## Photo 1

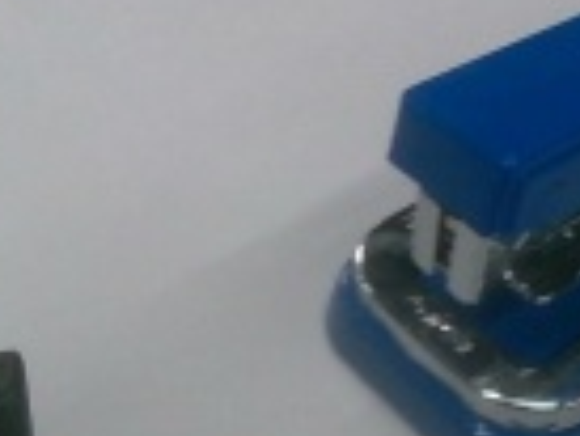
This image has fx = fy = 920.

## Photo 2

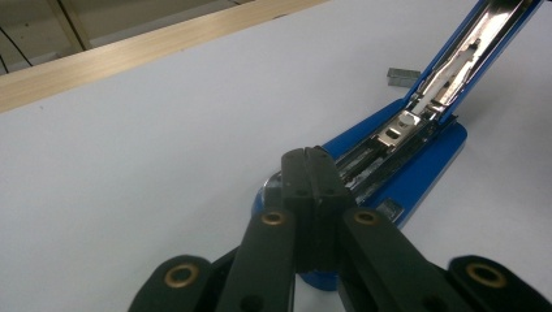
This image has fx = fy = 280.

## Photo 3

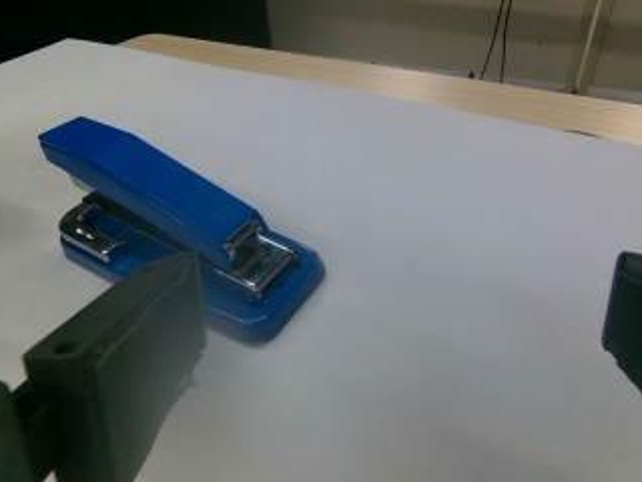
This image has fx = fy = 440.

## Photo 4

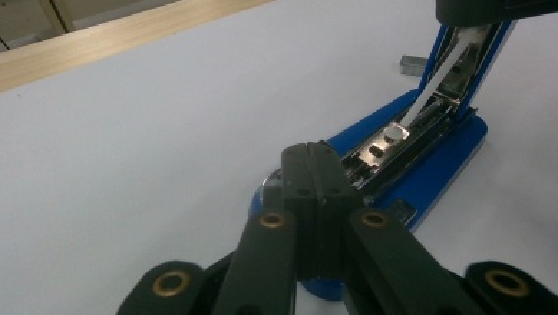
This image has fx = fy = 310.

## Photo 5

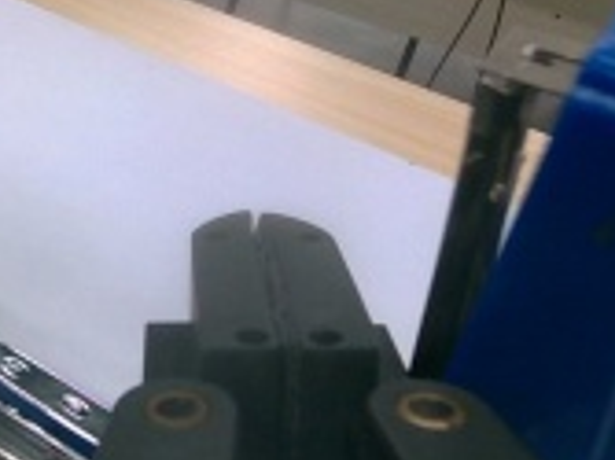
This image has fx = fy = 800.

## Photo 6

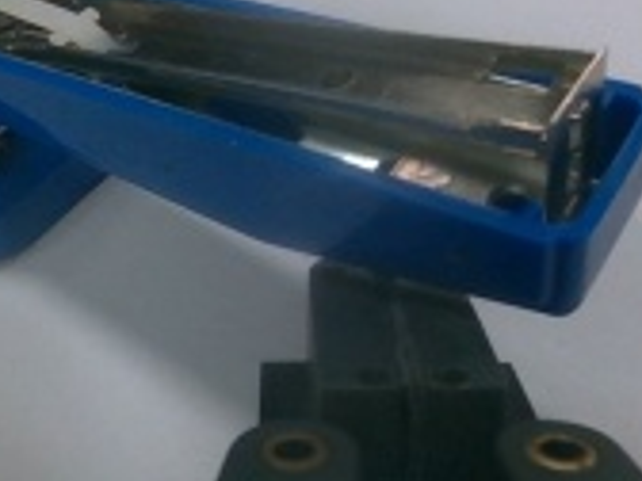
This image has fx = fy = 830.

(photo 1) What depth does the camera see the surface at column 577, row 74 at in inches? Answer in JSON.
{"value_in": 5.2}

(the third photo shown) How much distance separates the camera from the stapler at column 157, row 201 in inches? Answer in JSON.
{"value_in": 6.9}

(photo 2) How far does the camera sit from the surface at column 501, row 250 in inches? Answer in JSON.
{"value_in": 5.1}

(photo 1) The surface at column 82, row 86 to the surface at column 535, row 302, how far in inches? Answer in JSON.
{"value_in": 5.2}

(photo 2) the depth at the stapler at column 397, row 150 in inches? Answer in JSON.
{"value_in": 5.2}

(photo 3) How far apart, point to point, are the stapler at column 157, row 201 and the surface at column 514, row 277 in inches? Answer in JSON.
{"value_in": 5.8}

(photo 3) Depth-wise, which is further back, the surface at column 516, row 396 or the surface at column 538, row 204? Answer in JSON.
{"value": "surface at column 538, row 204"}

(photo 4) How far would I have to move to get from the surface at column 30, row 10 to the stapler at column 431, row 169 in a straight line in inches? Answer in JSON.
{"value_in": 52.6}

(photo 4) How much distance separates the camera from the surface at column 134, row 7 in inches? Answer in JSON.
{"value_in": 49.0}

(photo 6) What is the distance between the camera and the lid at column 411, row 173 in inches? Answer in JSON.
{"value_in": 3.1}

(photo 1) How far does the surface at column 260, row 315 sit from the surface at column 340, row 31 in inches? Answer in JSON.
{"value_in": 4.0}

